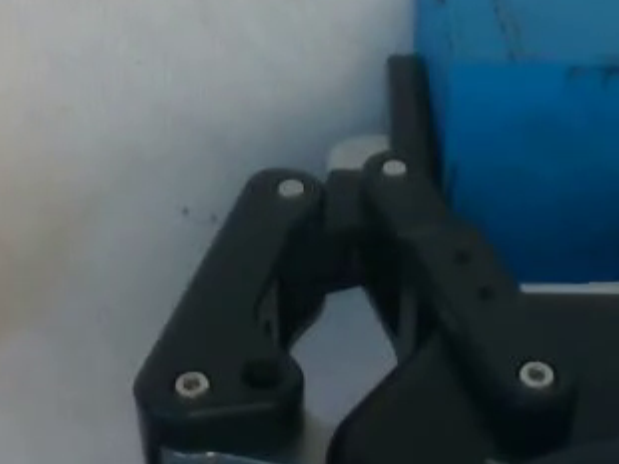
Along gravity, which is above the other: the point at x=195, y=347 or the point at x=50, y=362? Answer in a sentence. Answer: Of the point at x=195, y=347 and the point at x=50, y=362, the point at x=195, y=347 is higher.
